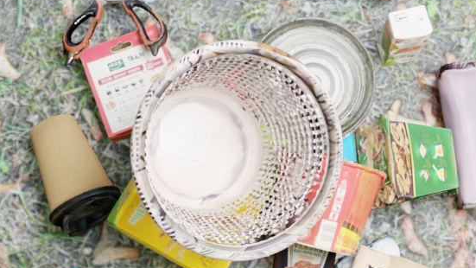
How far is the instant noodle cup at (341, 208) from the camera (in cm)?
98.1
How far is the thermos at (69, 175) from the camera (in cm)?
102.5
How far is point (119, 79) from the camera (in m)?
1.06
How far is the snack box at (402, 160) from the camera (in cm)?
106.3
